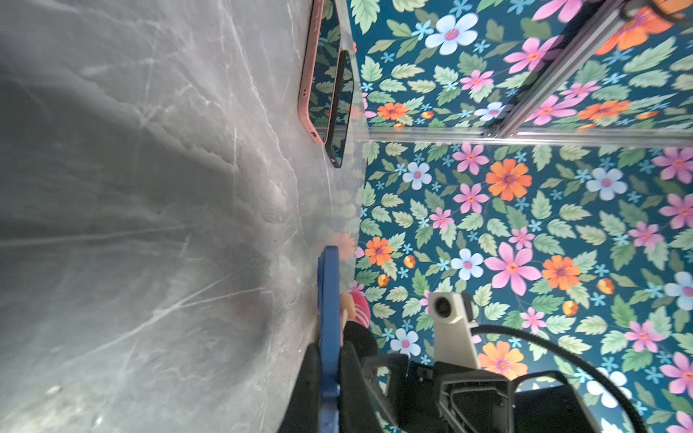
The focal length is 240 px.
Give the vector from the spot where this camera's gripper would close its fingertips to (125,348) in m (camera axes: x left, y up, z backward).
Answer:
(0.083, 0.002, -0.003)

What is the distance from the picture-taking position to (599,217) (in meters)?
0.665

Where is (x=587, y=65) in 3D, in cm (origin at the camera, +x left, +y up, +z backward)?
(-48.9, 27.6, -46.3)

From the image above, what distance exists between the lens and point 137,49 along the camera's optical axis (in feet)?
0.301

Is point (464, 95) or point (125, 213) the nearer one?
point (125, 213)

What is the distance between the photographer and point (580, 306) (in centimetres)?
65.4

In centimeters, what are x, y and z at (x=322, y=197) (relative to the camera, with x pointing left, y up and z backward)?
(1.5, 2.9, -34.2)

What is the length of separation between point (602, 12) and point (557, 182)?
1.509 feet

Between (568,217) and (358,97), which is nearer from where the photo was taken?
(358,97)

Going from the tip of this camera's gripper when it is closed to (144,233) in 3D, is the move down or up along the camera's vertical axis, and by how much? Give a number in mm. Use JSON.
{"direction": "up", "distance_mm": 46}

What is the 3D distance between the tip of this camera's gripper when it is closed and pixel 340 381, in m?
0.023

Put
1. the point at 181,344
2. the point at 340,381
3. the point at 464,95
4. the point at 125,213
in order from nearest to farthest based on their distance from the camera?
the point at 340,381 → the point at 125,213 → the point at 181,344 → the point at 464,95

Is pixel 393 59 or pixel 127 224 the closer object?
pixel 127 224

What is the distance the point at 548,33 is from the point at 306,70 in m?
0.474

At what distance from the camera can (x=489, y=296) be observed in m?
0.710

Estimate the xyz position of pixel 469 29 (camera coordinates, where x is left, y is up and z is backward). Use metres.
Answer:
(-0.245, 0.319, -0.432)

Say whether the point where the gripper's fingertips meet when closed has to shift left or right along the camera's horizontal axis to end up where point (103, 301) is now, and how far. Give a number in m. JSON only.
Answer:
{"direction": "left", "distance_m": 0.083}

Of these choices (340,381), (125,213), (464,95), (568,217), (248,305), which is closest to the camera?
(340,381)

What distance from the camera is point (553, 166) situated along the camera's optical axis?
0.702 m

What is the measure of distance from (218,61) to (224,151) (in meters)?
0.045

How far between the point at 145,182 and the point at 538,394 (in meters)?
0.349

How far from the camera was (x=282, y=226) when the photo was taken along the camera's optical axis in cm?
22.7

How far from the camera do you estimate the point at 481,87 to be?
566mm

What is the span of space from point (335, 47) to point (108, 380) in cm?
33.7

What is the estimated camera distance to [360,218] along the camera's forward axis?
0.748m

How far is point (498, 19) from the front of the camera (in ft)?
1.340

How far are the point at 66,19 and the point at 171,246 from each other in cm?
8.0
